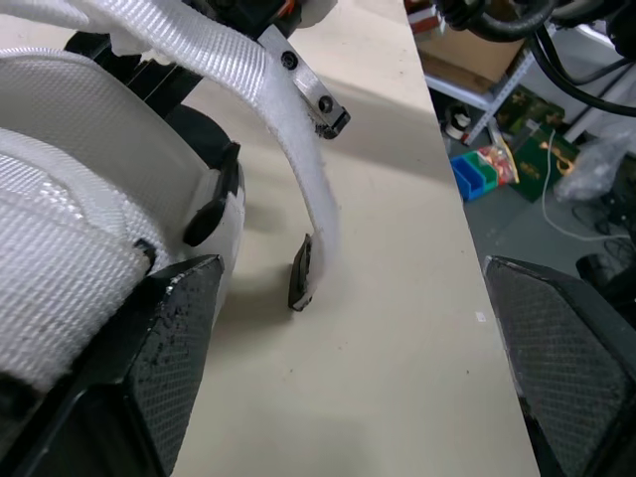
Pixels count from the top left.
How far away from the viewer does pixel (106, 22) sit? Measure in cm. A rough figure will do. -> 8 cm
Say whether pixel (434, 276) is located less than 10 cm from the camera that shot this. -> No
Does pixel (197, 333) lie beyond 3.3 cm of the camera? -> Yes
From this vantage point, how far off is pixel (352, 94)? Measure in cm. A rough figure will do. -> 26 cm
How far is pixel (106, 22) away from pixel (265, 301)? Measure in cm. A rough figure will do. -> 9 cm
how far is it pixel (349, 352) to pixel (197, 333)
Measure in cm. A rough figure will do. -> 7 cm
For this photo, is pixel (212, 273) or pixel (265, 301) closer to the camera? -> Pixel (212, 273)
